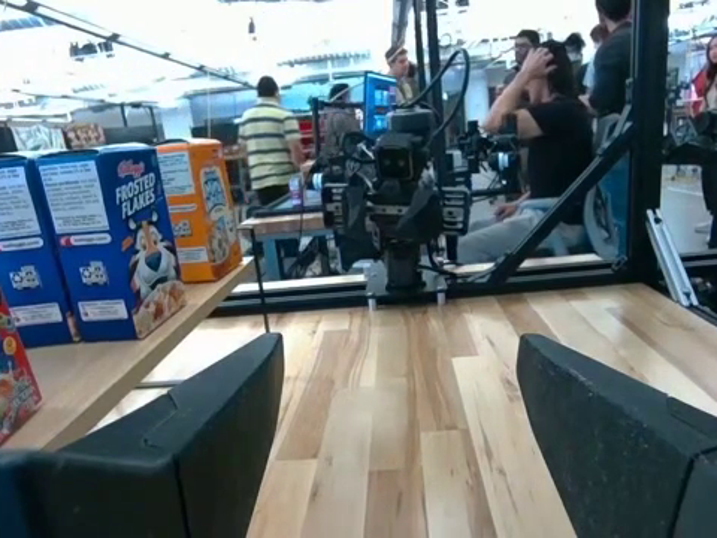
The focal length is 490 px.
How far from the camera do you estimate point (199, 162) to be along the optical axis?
0.39m

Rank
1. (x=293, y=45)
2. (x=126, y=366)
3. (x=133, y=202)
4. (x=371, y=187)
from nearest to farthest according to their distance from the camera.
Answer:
(x=126, y=366) → (x=133, y=202) → (x=371, y=187) → (x=293, y=45)

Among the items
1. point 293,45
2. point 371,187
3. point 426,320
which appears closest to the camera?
point 371,187

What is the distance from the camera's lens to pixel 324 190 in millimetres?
610

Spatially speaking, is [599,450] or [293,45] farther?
[293,45]

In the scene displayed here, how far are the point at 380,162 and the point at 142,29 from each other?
424.8cm

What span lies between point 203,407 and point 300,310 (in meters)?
0.73

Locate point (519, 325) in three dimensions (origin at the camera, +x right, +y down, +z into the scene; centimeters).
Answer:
(21.4, 7.5, 64.1)

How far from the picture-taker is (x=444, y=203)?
57.8 cm

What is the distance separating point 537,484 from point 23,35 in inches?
196.31

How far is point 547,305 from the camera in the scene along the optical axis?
2.278 ft

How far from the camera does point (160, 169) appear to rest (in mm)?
359

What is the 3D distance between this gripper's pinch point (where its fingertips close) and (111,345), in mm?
266

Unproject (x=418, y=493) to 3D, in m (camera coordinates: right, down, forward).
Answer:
(0.045, 0.169, 0.360)

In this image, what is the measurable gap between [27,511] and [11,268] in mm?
335

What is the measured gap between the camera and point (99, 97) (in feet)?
13.40

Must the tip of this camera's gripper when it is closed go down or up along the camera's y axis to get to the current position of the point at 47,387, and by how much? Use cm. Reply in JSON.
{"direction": "down", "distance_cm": 4.5}

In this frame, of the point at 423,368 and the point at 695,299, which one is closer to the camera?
the point at 423,368

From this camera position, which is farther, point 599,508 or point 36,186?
point 36,186

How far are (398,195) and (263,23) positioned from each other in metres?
3.99

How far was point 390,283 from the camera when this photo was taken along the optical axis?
773mm

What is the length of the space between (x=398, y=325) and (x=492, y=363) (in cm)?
17.5

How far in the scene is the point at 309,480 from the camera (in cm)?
38.8

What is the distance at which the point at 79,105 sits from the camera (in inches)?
161.45

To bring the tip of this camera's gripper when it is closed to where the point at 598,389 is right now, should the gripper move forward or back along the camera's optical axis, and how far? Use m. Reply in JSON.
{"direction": "back", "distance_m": 0.033}

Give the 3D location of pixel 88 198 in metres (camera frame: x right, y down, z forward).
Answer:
(-0.163, -0.043, 0.293)

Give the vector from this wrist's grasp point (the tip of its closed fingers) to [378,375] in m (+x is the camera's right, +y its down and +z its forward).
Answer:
(0.012, 0.101, 0.440)
